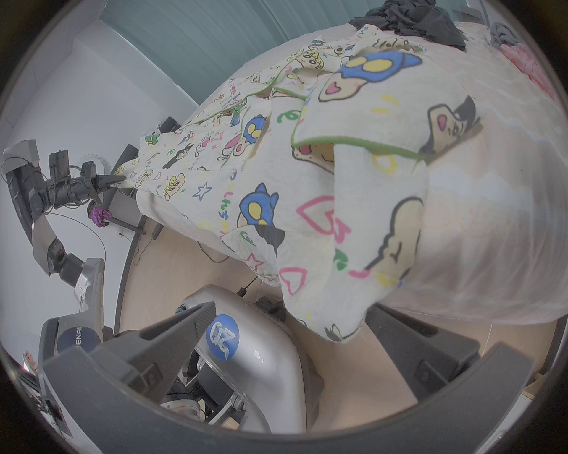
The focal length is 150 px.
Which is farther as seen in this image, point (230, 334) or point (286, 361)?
point (230, 334)

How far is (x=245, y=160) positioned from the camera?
0.422 ft

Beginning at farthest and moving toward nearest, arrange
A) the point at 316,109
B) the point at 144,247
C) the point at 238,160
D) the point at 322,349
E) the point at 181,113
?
the point at 181,113 → the point at 144,247 → the point at 322,349 → the point at 238,160 → the point at 316,109

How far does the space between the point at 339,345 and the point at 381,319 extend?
437mm

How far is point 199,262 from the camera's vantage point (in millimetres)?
793

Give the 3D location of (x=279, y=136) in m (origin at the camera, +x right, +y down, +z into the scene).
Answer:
(-0.003, -0.060, 0.094)

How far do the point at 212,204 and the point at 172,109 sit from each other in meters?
2.574

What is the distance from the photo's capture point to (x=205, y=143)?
0.659ft

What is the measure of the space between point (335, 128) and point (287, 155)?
3.6 centimetres

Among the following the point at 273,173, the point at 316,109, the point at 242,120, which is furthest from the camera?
the point at 242,120

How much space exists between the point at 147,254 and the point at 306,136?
6.455 feet

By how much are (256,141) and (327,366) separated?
1.815ft

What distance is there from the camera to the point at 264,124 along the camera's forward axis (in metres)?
0.129

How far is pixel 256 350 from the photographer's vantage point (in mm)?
235

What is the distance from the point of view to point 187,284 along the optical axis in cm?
77.7

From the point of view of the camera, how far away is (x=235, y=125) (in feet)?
0.551

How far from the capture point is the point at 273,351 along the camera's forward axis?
0.765ft

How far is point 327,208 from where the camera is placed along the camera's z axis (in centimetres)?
8.3

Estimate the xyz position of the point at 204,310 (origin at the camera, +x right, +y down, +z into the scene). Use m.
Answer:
(-0.046, 0.048, 0.076)

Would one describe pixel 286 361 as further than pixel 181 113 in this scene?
No

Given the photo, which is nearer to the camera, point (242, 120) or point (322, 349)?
point (242, 120)

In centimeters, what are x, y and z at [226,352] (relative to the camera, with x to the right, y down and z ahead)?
(-11.4, 25.1, 24.3)

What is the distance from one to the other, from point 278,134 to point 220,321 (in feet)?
1.149
